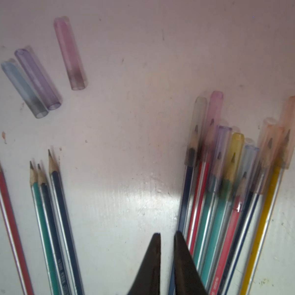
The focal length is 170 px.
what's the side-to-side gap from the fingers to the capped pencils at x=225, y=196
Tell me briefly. Should be 4.4 centimeters to the right.
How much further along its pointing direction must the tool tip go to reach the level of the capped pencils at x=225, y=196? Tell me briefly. 4.0 centimeters ahead.
